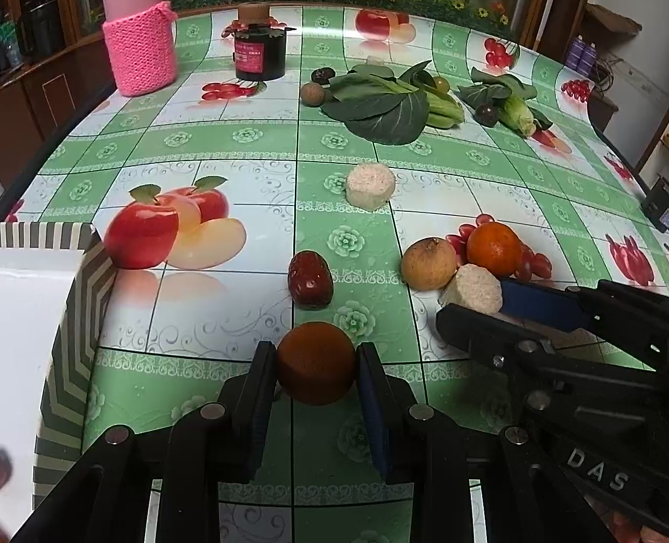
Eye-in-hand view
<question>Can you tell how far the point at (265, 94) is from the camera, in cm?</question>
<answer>28.0 centimeters.</answer>
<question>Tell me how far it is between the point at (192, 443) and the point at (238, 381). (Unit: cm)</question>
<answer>It's about 3.2 centimeters.</answer>
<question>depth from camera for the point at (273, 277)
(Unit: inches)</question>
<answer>6.2 inches from the camera.</answer>
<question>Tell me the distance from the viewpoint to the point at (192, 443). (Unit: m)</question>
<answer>Maybe 0.063 meters.</answer>
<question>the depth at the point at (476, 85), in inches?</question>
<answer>Its depth is about 12.7 inches.</answer>
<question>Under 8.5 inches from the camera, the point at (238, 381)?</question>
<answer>Yes.</answer>
